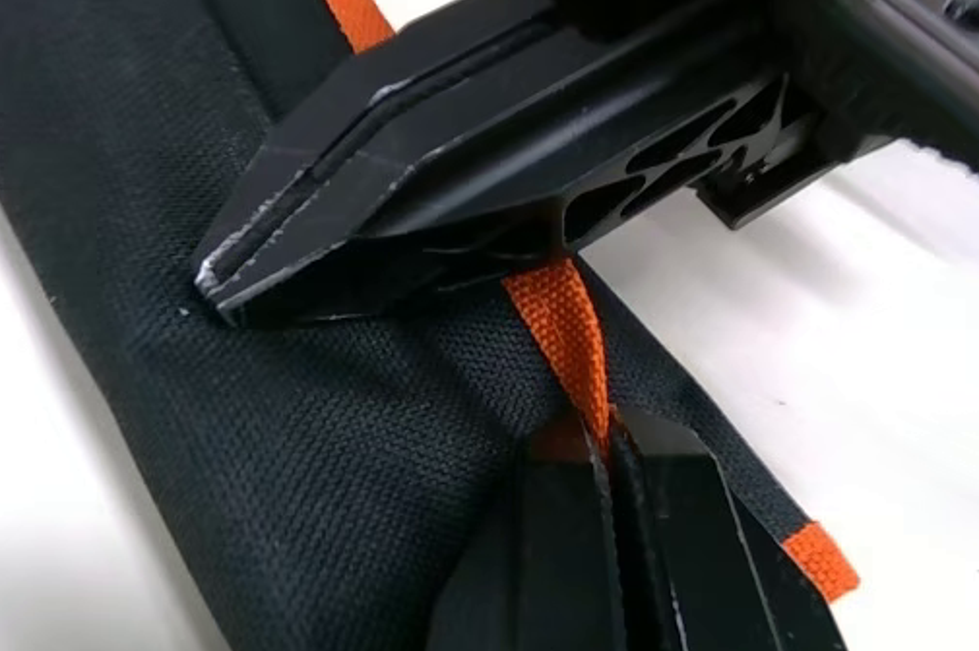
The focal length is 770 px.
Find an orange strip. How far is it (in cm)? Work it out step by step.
Position in the image: (817, 555)
Opposite edges: (799, 532), (846, 591)
Span in pixels = sqrt((846 - 799)^2 + (591 - 532)^2) = 75 px
Real span: about 1.0 cm
Depth = focal length * real span / span in pixels = 770 * 1.0 / 75 = 10.3 cm
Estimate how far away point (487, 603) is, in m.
0.064
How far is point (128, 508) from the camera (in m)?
0.089
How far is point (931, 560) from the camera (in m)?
0.125
